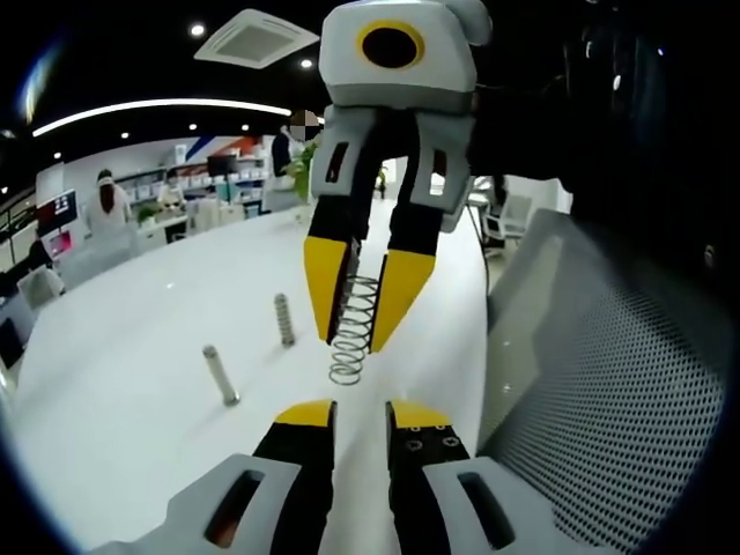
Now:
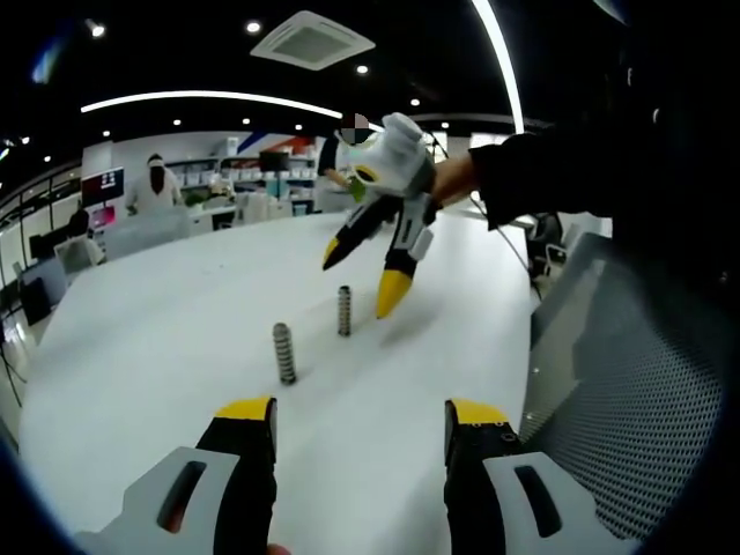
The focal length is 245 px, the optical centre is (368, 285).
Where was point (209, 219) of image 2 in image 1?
[162, 231]
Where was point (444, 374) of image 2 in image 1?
[392, 375]
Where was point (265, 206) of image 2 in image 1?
[216, 211]
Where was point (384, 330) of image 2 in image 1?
hidden
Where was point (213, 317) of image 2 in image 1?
[161, 339]
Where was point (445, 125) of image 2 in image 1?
hidden
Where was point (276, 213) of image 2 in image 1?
[228, 217]
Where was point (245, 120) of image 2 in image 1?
[192, 126]
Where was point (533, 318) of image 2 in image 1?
[489, 300]
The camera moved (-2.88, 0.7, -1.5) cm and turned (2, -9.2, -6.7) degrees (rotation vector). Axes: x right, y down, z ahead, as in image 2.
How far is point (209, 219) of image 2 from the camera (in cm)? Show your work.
Match in image 1: (162, 231)
Lens distortion: too large to triangulate
Depth ≈ 238.6 cm
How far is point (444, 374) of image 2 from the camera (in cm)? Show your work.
Match in image 1: (392, 375)
Lens distortion: too large to triangulate
Depth ≈ 21.9 cm
